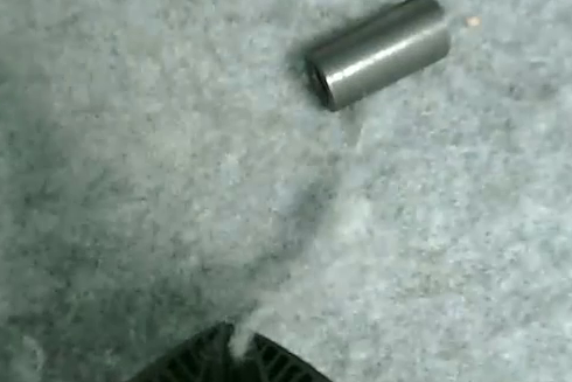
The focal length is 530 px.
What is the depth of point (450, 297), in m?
0.132
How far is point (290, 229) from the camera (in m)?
0.136
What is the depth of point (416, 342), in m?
0.131
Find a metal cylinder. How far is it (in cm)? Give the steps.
Location: (377, 50)
Opposite edges: (365, 21), (395, 82)
Apparent size = sqrt((395 - 365)^2 + (82 - 21)^2) = 68 px
Real size: about 1.7 cm
Distance from the camera = focal length * real size / apparent size = 530 * 1.7 / 68 = 13.2 cm
